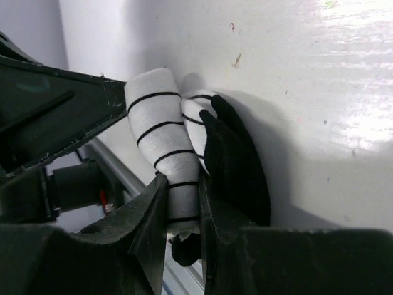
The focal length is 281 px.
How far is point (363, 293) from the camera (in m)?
0.029
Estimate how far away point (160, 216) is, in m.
0.087
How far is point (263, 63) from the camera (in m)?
0.099
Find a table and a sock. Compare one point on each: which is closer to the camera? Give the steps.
Table: pixel (318, 74), depth ≈ 8.1 cm
Sock: pixel (156, 120), depth ≈ 13.4 cm
Compare the depths: 8.1 < 13.4
Answer: table
